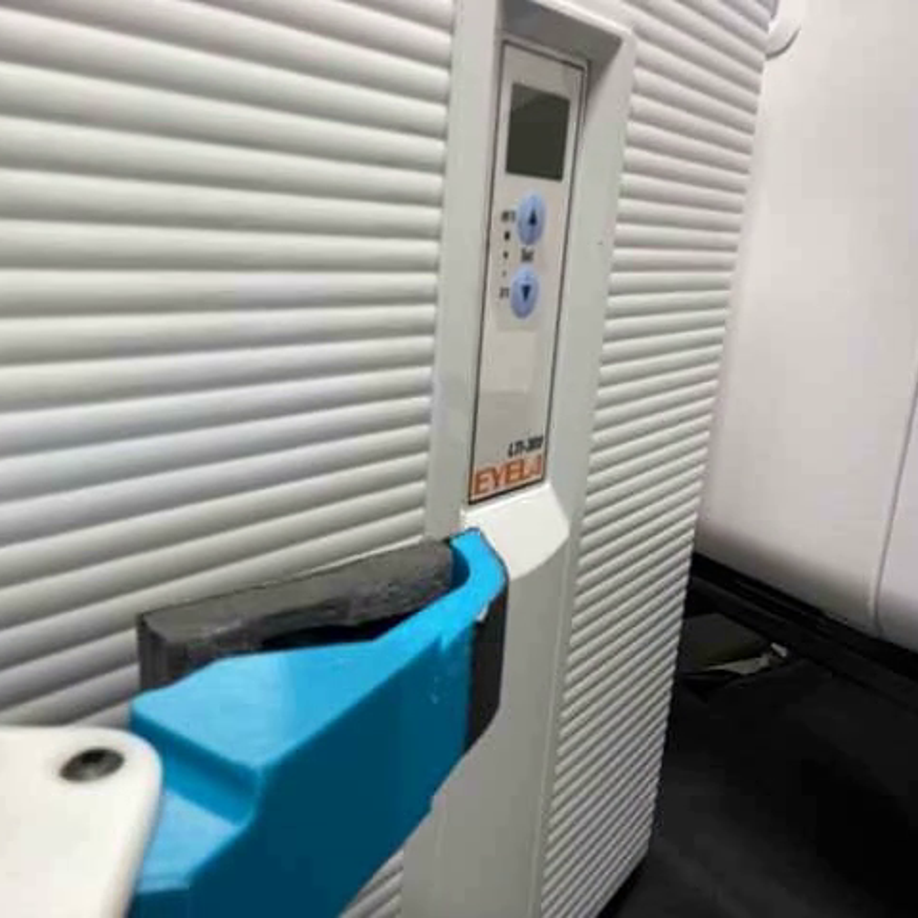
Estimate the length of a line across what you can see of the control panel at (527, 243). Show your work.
Actual size ~ 11.4 cm
Endpoints: (506, 489), (544, 55)
Size in the image = sqrt((544 - 506)**2 + (489 - 55)**2) = 436 px
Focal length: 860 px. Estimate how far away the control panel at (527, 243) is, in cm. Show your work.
Distance from the camera = focal length * actual size / size in the image = 860 * 11.4 / 436 = 22.5 cm
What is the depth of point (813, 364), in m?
0.361
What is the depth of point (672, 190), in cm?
27.8
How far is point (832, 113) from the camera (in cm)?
34.4
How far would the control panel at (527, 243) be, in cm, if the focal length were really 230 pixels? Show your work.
Distance from the camera = focal length * actual size / size in the image = 230 * 11.4 / 436 = 6.0 cm
